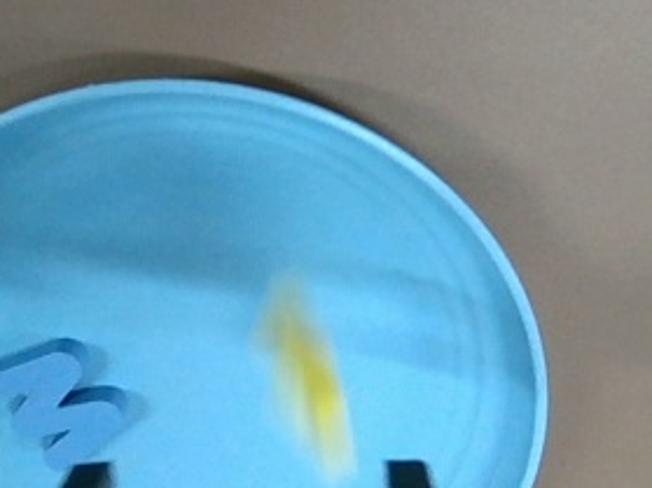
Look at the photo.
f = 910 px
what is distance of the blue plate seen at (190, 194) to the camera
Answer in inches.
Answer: 9.6 inches
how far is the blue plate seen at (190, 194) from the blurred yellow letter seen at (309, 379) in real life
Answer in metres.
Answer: 0.067 metres
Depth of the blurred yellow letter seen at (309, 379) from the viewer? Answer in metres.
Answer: 0.265 metres
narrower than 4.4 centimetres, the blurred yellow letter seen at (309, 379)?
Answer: yes
